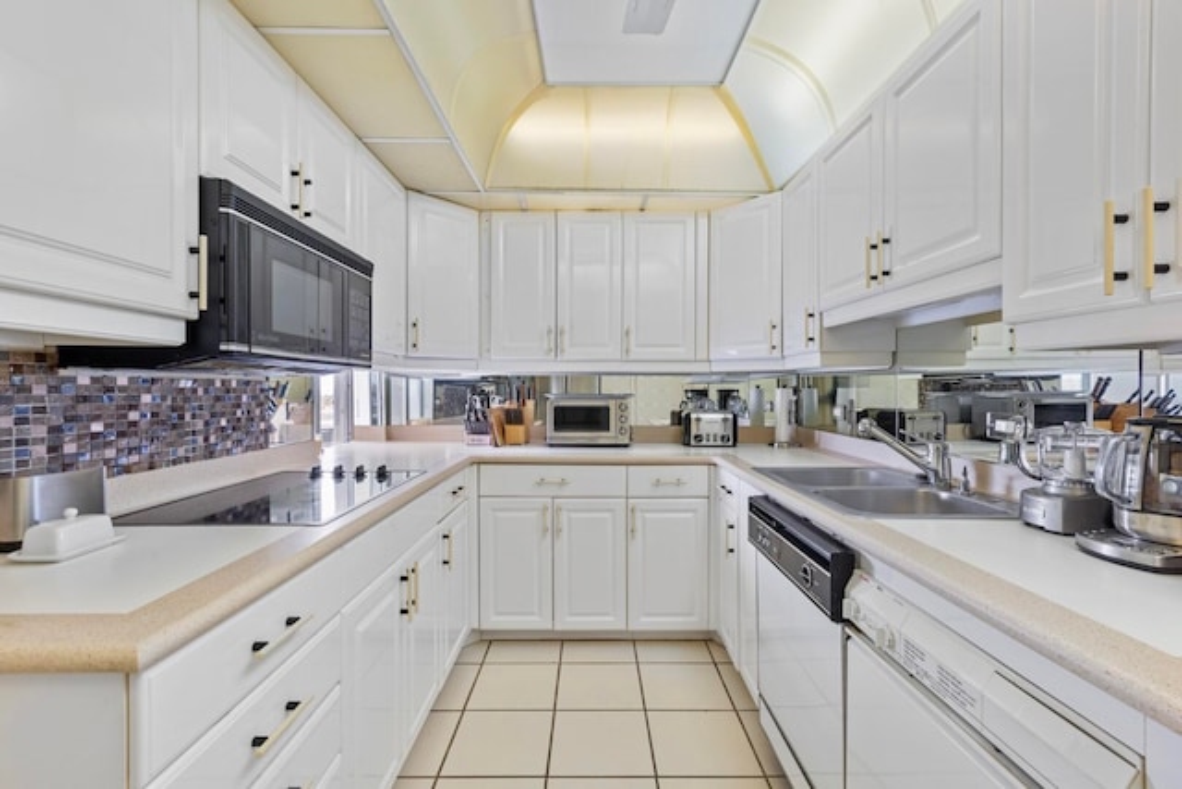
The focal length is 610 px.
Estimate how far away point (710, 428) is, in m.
3.32
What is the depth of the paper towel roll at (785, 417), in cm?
332.8
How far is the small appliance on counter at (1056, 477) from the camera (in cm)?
130.9
